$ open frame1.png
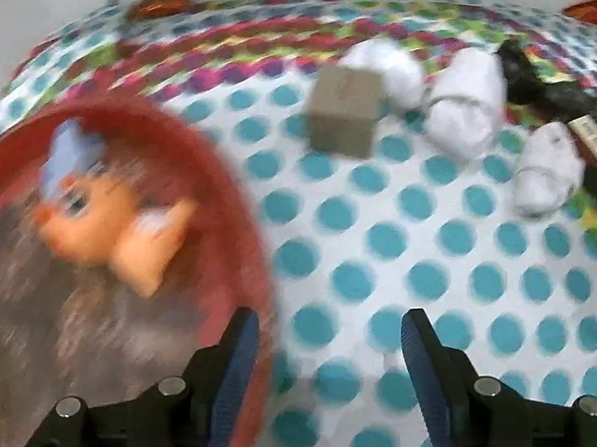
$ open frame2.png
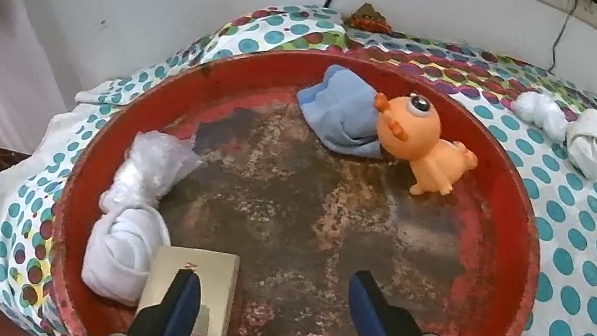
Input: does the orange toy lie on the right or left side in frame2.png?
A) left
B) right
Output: B)
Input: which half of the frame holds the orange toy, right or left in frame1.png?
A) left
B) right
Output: A)
